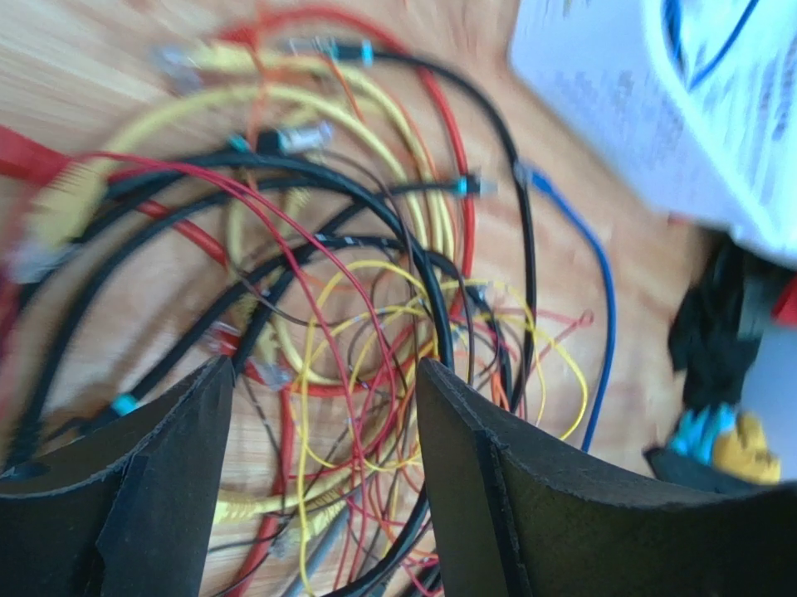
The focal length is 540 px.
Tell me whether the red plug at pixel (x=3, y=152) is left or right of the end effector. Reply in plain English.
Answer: My answer: left.
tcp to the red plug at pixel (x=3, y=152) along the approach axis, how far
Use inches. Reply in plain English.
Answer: 2.4 inches in the pointing direction.
